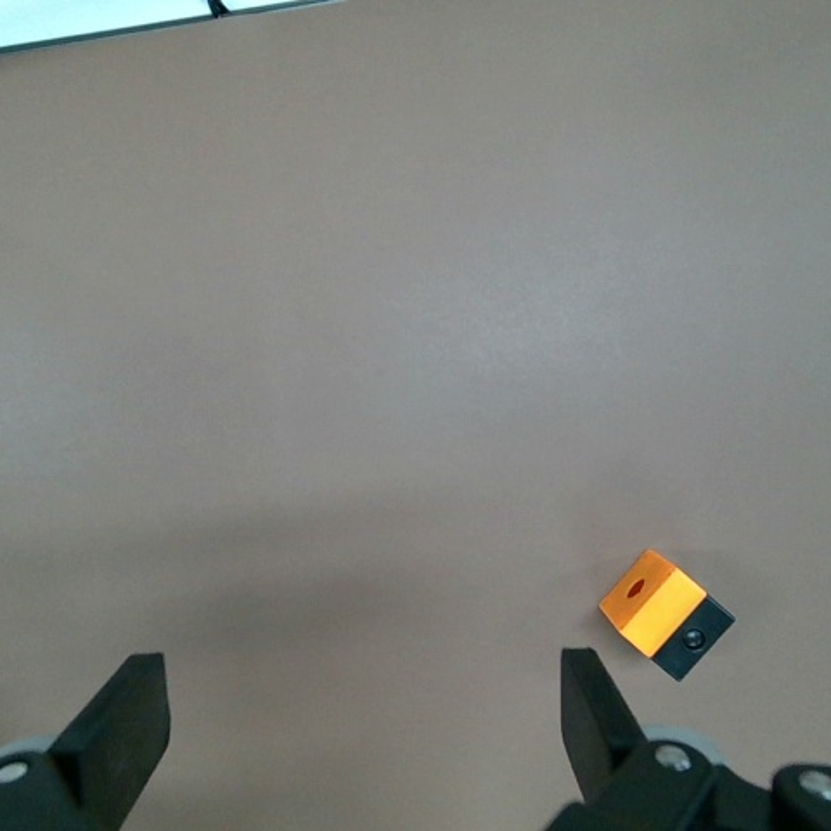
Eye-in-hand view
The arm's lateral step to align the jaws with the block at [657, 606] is 8.5 inches right.
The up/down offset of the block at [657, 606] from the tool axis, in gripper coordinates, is 5.4 inches down.
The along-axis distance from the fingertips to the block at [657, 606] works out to 14.2 inches.
